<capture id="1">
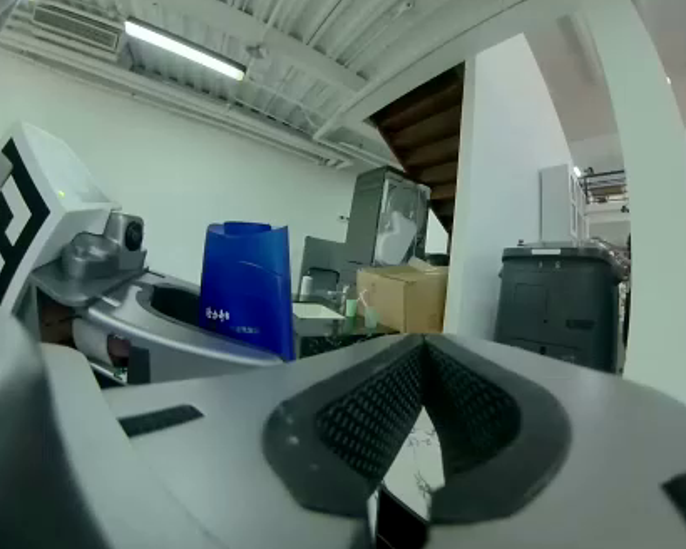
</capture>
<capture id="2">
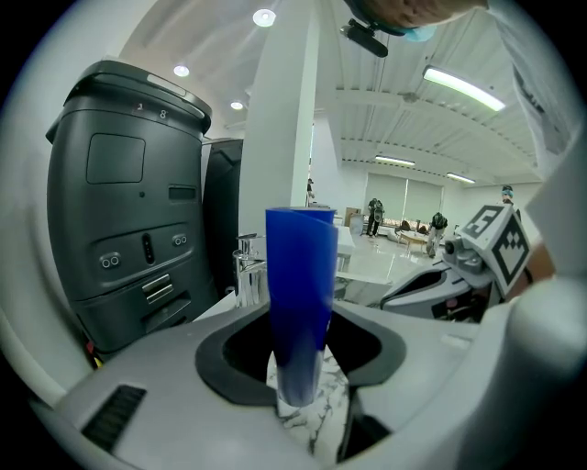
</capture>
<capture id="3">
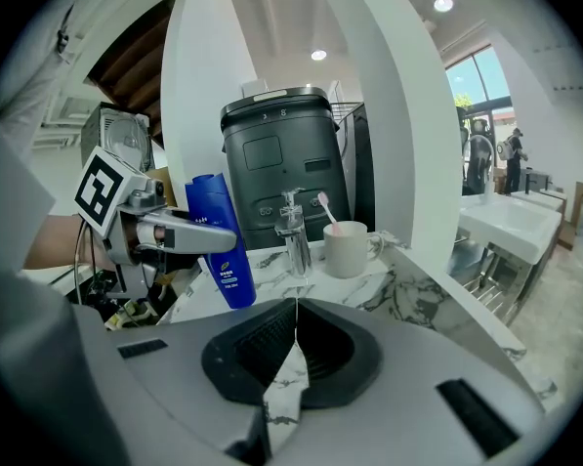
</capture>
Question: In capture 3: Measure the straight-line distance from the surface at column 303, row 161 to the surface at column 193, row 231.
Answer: 0.56 metres

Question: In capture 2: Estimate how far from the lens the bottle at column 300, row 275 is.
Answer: 0.07 metres

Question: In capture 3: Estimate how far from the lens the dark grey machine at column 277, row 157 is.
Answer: 0.58 metres

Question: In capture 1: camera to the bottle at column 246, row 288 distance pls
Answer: 0.15 metres

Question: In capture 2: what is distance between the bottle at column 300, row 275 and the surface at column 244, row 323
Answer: 0.04 metres

